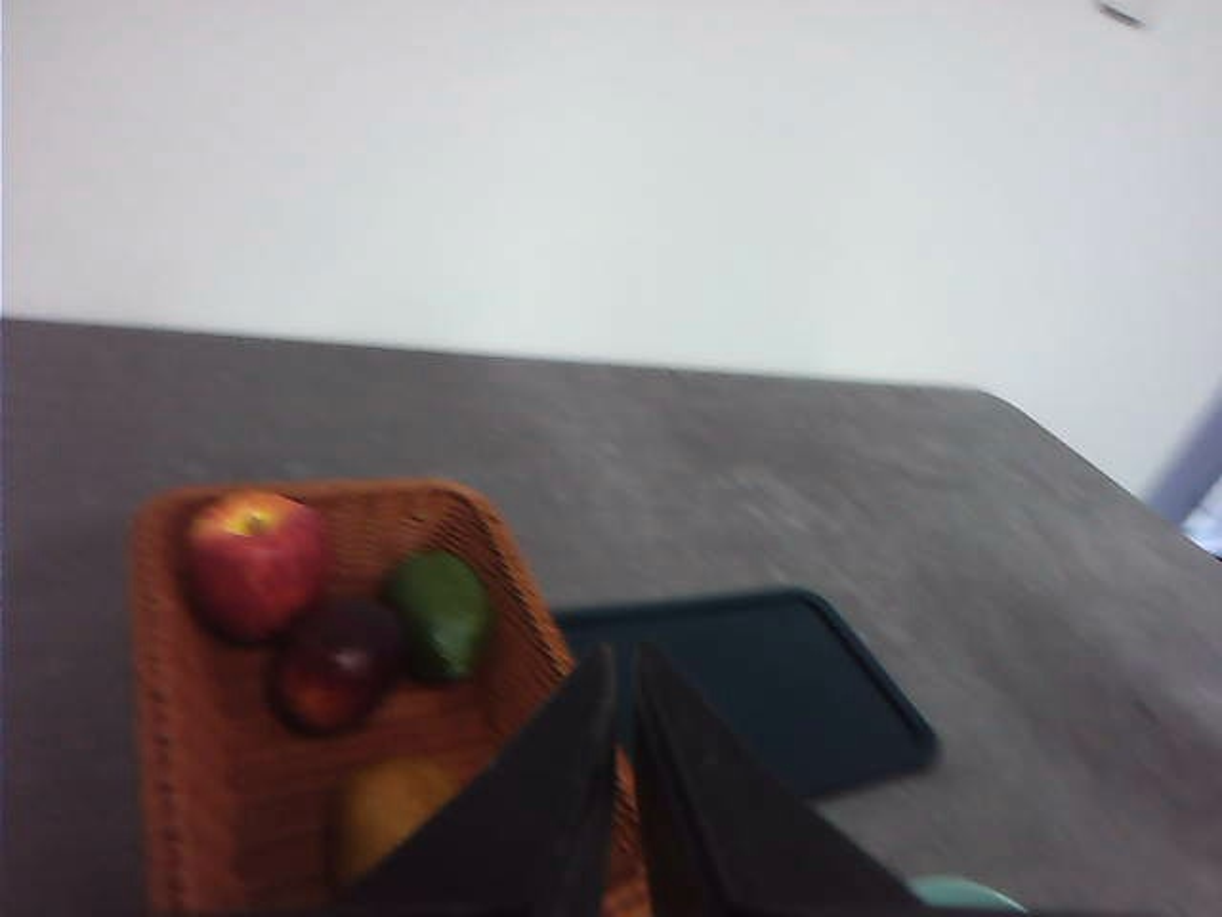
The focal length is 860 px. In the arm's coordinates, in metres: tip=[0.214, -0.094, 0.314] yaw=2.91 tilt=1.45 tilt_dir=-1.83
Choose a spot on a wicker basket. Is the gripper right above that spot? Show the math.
Wicker basket: at (235, 788)
Where the gripper would land: below the picture
Offset right in the picture ≈ -0.111 m
Offset up in the picture ≈ 0.187 m
Picture right, in the arm's axes = (cos(yaw), sin(yaw)) = (cos(2.91), sin(2.91)) = (-0.973, 0.230)
Picture up, in the arm's axes = (-sin(yaw), cos(yaw)) = (-0.230, -0.973)
Move = offset right × picture right + offset up × picture up = -0.111 × (-0.973, 0.230) + 0.187 × (-0.230, -0.973) = (0.065, -0.207) m
New position = tip + move = (0.214, -0.094) + (0.065, -0.207) = (0.279, -0.301) m
Length of the move = √(0.065² + (-0.207)²) = 0.217 m
Lined up (within 0.02 m)? 0.217 ≥ 0.02, so no
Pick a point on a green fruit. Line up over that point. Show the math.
Green fruit: at (440, 597)
Where the gripper would land: below the picture
Offset right in the picture ≈ -0.045 m
Offset up in the picture ≈ 0.279 m
Picture right, in the arm's axes = (cos(yaw), sin(yaw)) = (cos(2.91), sin(2.91)) = (-0.973, 0.230)
Picture up, in the arm's axes = (-sin(yaw), cos(yaw)) = (-0.230, -0.973)
Move = offset right × picture right + offset up × picture up = -0.045 × (-0.973, 0.230) + 0.279 × (-0.230, -0.973) = (-0.020, -0.282) m
New position = tip + move = (0.214, -0.094) + (-0.020, -0.282) = (0.194, -0.376) m
Length of the move = √((-0.020)² + (-0.282)²) = 0.283 m
Lined up already (within 0.02 m)? 0.283 ≥ 0.02, so no
